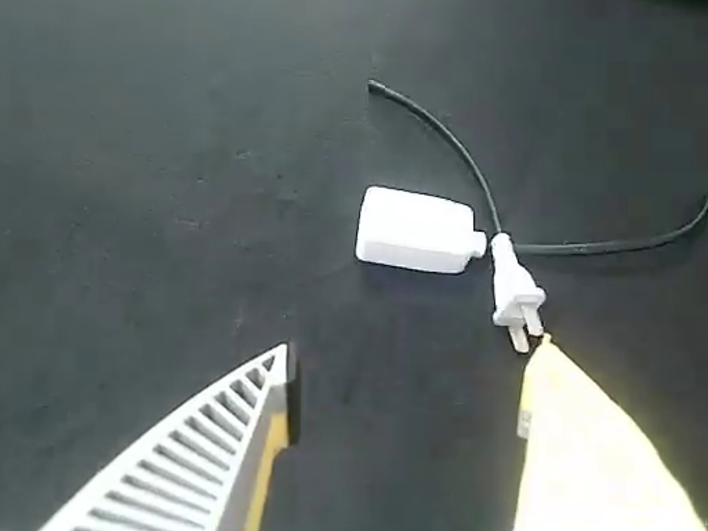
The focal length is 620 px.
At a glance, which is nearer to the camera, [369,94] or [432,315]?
[432,315]

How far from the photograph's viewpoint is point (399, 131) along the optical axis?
1.083 feet

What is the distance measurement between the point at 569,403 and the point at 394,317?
16.3 centimetres

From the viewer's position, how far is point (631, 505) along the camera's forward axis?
0.278 feet

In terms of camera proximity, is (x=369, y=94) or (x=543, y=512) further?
(x=369, y=94)

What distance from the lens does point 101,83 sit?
345mm

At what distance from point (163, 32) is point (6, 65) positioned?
9.1 centimetres

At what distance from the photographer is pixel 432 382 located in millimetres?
256

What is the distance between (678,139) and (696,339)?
0.120m

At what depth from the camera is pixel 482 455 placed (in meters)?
0.241

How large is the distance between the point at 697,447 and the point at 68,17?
402 millimetres

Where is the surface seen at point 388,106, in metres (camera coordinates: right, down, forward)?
(0.019, -0.087, 0.339)

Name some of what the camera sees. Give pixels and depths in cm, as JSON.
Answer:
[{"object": "loose plug", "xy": [516, 306], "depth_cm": 25.7}, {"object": "white socket block", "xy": [417, 232], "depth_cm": 26.7}]

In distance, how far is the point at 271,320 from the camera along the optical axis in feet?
0.879

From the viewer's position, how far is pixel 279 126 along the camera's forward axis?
329 mm

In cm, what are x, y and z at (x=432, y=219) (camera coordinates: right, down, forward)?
(3.4, -2.0, 26.9)

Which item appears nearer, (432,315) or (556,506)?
(556,506)

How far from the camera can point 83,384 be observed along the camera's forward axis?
251 mm
